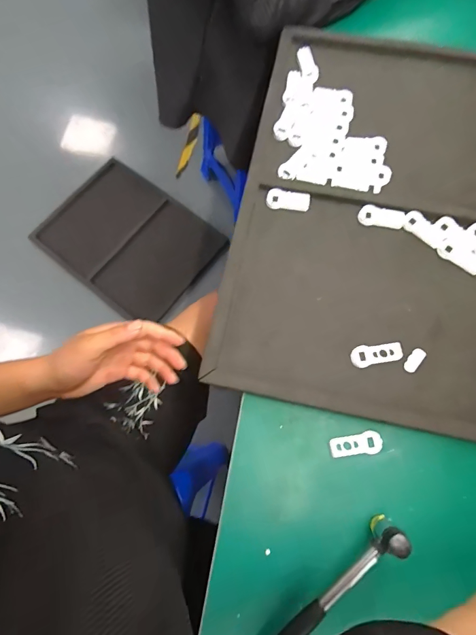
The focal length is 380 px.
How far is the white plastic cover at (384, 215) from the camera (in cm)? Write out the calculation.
Endpoints: (357, 214), (406, 219)
Real size: about 6.4 cm
Size in the image = sqrt((406 - 357)^2 + (219 - 214)^2) = 49 px
Depth = focal length * real size / size in the image = 380 * 6.4 / 49 = 49.6 cm
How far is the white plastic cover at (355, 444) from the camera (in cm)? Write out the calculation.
Endpoints: (329, 450), (383, 440)
Real size: about 6.2 cm
Size in the image = sqrt((383 - 329)^2 + (450 - 440)^2) = 55 px
Depth = focal length * real size / size in the image = 380 * 6.2 / 55 = 42.8 cm
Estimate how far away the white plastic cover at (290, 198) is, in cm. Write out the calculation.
Endpoints: (265, 197), (310, 204)
Real size: about 6.0 cm
Size in the image = sqrt((310 - 265)^2 + (204 - 197)^2) = 46 px
Depth = focal length * real size / size in the image = 380 * 6.0 / 46 = 49.6 cm
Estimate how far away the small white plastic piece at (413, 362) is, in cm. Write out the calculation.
Endpoints: (422, 349), (406, 372)
Real size: about 3.2 cm
Size in the image = sqrt((422 - 406)^2 + (372 - 349)^2) = 28 px
Depth = focal length * real size / size in the image = 380 * 3.2 / 28 = 43.4 cm
